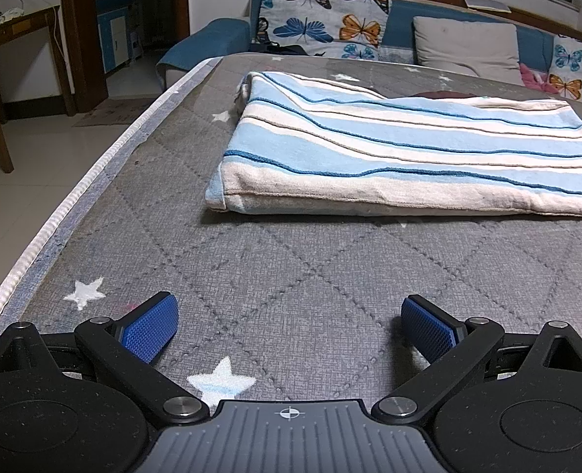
| nearer to lens (pixel (302, 234) / pixel (209, 85)) | pixel (302, 234) |
| spatial distance pixel (288, 286) to pixel (209, 85) (inches) | 12.8 |
| distance pixel (157, 11) to pixel (367, 310) (inches) | 149.5 |
| depth order pixel (367, 310) vs pixel (505, 208) - farther | pixel (505, 208) |
| distance from pixel (580, 80) to pixel (302, 234) (inches) | 87.4 |
| pixel (580, 80) z distance from camera (inches) | 56.7 |
| nearer to lens (pixel (157, 11) / pixel (288, 286)) | pixel (288, 286) |
